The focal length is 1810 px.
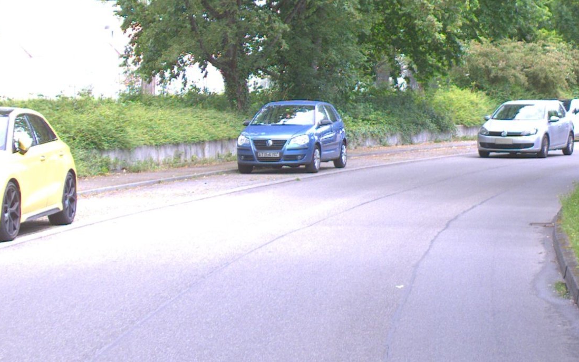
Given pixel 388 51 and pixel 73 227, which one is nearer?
pixel 73 227

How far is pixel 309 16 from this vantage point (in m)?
48.3

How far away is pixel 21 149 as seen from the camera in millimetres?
19487

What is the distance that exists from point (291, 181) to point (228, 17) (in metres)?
22.0

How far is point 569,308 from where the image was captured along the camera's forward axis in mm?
13737

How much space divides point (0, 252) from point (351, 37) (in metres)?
30.3

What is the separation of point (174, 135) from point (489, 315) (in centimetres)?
2444

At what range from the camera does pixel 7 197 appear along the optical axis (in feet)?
61.0

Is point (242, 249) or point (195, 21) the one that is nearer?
point (242, 249)

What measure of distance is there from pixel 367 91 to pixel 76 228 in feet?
101

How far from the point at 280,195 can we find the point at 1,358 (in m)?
18.5

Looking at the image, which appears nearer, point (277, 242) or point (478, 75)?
point (277, 242)

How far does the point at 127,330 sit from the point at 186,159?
2572 centimetres

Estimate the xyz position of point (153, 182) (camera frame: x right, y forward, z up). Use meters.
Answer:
(-2.36, 31.41, -0.03)

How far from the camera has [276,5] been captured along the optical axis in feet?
160

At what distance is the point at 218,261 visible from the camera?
1747cm

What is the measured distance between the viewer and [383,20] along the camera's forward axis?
48.4 m

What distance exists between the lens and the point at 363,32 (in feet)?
169

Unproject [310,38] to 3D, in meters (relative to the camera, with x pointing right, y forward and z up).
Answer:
(0.54, 47.22, 3.69)

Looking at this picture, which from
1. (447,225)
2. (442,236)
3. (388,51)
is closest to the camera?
(442,236)

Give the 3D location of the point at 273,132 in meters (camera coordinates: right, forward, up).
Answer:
(-0.31, 36.67, 0.98)

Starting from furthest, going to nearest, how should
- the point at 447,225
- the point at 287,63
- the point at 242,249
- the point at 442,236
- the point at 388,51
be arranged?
the point at 388,51
the point at 287,63
the point at 447,225
the point at 442,236
the point at 242,249

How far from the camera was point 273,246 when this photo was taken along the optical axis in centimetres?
1933
